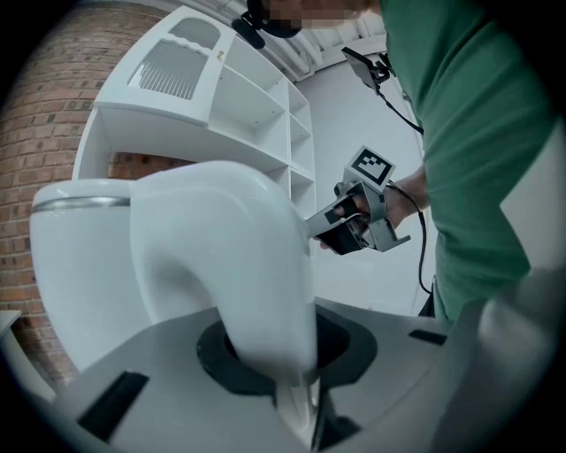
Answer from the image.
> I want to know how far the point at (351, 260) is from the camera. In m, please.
0.844 meters
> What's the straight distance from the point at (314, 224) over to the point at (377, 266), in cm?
84.6 centimeters
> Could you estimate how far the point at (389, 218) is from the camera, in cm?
17.7 centimeters
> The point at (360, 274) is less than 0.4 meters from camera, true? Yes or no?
no
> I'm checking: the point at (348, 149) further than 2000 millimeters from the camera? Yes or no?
no
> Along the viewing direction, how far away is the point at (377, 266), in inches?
29.7 inches
